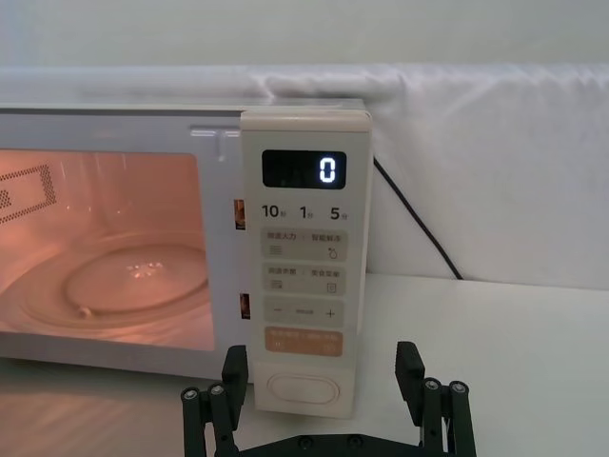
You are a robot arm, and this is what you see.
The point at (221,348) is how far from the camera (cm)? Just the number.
29.0
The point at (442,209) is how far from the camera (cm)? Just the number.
51.4
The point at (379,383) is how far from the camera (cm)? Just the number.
36.0
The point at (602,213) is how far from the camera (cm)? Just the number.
47.7
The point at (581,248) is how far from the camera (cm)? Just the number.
49.9
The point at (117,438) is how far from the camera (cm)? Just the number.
29.9
